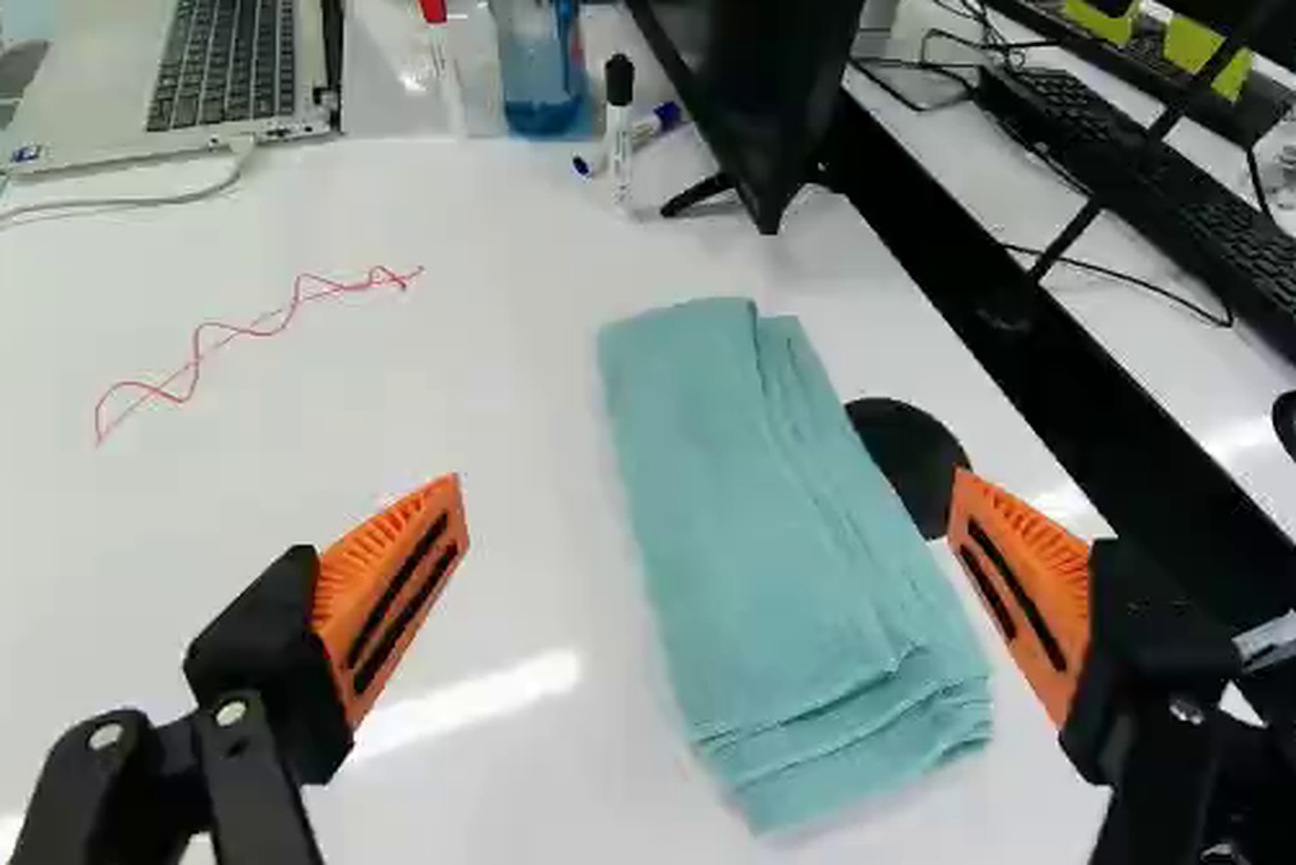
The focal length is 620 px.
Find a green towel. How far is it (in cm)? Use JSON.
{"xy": [783, 561], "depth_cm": 28.1}
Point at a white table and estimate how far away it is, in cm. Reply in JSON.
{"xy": [481, 264], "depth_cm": 42.1}
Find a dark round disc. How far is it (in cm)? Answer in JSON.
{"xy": [904, 450], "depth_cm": 35.6}
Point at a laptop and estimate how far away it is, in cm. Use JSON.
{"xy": [225, 55], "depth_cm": 53.3}
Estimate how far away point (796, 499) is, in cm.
30.2
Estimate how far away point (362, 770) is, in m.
0.237
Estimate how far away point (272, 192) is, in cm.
44.7
